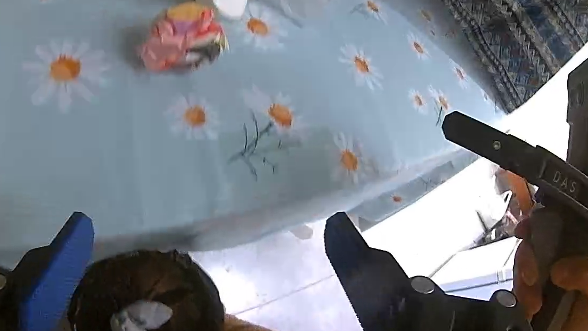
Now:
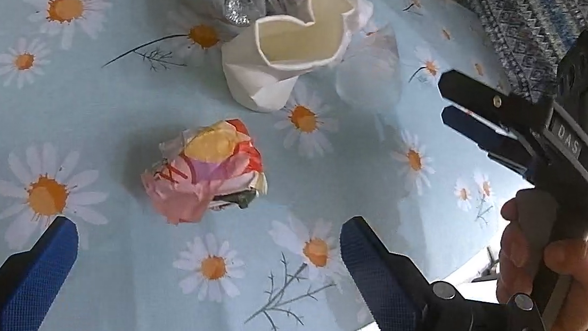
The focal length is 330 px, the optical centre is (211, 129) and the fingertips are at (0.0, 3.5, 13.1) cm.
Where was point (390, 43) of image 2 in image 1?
out of view
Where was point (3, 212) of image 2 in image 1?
[31, 81]
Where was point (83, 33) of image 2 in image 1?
out of view
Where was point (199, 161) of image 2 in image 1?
[177, 20]
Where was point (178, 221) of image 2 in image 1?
[165, 65]
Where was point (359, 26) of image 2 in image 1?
out of view
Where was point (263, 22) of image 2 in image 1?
out of view
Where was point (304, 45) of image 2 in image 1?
out of view
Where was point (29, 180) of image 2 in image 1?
[51, 60]
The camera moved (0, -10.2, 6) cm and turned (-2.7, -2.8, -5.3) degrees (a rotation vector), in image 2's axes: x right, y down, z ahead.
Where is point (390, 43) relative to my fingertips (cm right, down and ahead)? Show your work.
Same point in image 1: out of view, so can't triangulate
Depth ≈ 24.4 cm
Right of the camera ≈ 15.2 cm
Down from the camera ≈ -7.3 cm
Offset = (right, down, depth) − fingertips = (15.2, -7.3, 24.4) − (0.0, 3.5, 13.1) = (15.2, -10.8, 11.3) cm
Is that point where the fingertips would close? no
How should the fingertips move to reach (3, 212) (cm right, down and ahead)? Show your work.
Same point in image 1: (31, 81)
Lens distortion: too large to triangulate
Depth ≈ 15.3 cm
Right of the camera ≈ -11.6 cm
Down from the camera ≈ 4.6 cm
Offset = (right, down, depth) − fingertips = (-11.6, 4.6, 15.3) − (0.0, 3.5, 13.1) = (-11.6, 1.1, 2.2) cm
Is that point where the fingertips would close? no
